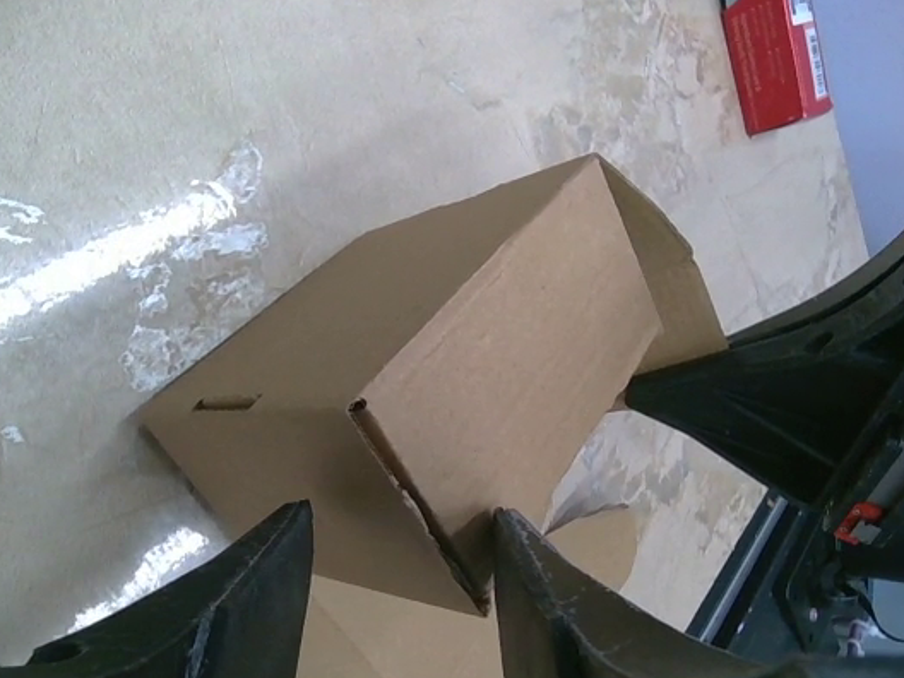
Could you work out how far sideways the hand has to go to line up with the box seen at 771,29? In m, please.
Right: 0.226m

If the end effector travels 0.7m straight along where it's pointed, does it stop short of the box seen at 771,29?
No

